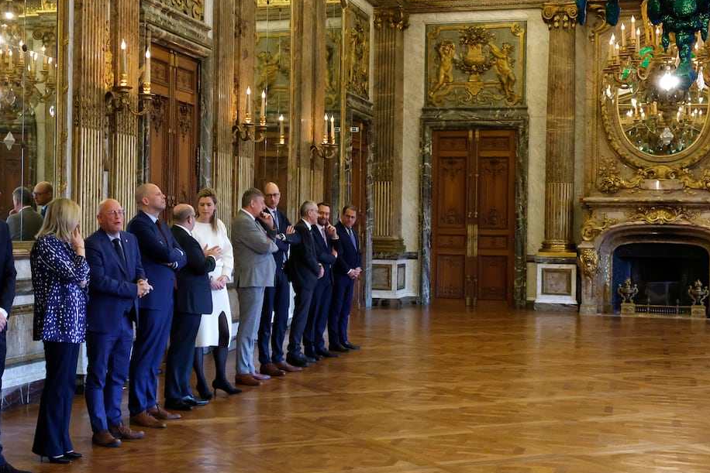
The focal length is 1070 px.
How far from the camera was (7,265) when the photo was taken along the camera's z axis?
17.2 feet

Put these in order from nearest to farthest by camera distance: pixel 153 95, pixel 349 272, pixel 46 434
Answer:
pixel 46 434, pixel 153 95, pixel 349 272

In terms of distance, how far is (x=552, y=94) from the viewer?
17.0 metres

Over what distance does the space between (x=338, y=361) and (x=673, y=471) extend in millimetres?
4669

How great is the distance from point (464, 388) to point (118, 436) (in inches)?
131

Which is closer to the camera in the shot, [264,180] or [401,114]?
[264,180]

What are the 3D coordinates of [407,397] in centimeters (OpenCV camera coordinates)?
(39, 121, 808)

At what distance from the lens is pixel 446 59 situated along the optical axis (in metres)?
17.5

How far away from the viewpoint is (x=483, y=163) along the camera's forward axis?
17.6 m

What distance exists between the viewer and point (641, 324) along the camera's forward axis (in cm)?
1501

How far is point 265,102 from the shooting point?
480 inches

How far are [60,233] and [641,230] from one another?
495 inches

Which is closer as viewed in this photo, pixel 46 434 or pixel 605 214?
pixel 46 434

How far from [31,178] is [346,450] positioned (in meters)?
3.07

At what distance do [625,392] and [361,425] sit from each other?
2724 mm

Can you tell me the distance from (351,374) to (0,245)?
15.0 feet

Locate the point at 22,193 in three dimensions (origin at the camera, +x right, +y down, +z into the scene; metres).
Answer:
(-2.33, -0.30, 7.33)

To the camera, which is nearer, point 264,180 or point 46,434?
point 46,434

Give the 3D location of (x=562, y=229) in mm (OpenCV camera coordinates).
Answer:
(3213, -113, 16921)

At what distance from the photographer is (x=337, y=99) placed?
49.5 feet

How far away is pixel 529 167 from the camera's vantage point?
17283 mm

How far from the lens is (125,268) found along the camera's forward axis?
19.9 ft

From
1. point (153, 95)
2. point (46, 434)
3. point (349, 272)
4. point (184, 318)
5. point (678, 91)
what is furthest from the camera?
point (678, 91)
